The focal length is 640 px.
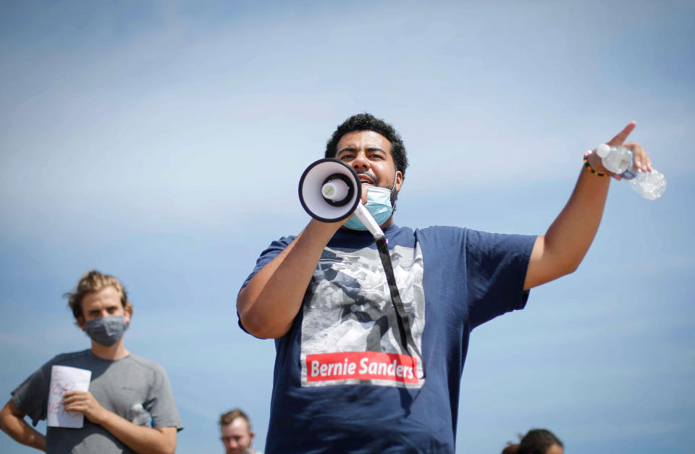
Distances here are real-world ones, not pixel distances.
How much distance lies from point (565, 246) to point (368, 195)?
38.3 inches

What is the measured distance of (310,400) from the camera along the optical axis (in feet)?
8.52

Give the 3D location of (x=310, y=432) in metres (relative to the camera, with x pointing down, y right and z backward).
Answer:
(0.82, -0.15, -2.55)

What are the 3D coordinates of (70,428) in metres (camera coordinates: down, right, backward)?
(1.32, -1.81, -4.18)

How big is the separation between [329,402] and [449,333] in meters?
0.65

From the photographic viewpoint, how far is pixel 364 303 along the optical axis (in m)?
2.82

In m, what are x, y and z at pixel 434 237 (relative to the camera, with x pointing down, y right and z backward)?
(0.05, 0.44, -3.25)

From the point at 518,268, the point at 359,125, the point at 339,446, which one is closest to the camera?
the point at 339,446

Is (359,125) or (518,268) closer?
(518,268)

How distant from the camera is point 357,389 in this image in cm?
258

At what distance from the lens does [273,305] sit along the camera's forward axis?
273 cm

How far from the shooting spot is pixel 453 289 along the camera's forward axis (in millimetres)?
2969

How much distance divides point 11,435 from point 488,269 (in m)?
3.53

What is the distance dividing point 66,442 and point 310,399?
7.84 ft

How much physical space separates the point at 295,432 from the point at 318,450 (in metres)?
0.13

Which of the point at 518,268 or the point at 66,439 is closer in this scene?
the point at 518,268

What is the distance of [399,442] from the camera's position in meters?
2.51

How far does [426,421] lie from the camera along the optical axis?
2.58 meters

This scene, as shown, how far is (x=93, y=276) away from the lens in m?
4.66

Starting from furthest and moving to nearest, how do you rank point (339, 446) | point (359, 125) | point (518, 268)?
point (359, 125) → point (518, 268) → point (339, 446)

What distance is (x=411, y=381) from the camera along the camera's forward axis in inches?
104

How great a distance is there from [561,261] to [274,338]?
1371mm

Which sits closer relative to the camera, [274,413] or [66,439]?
[274,413]
